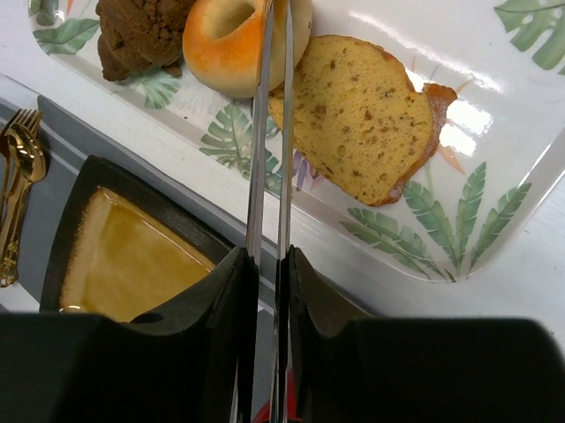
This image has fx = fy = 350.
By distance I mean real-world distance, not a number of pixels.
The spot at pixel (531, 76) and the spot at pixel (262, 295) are 23.8 cm apart.
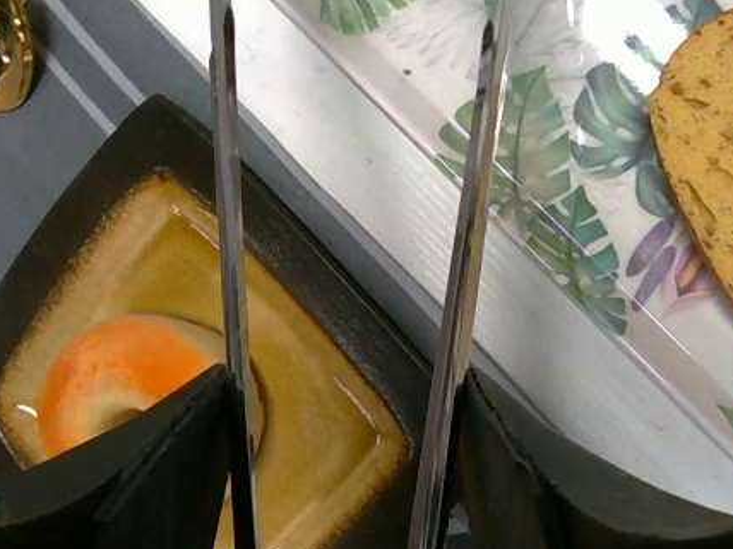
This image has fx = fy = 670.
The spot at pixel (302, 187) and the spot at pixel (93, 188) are 9.0 cm apart.
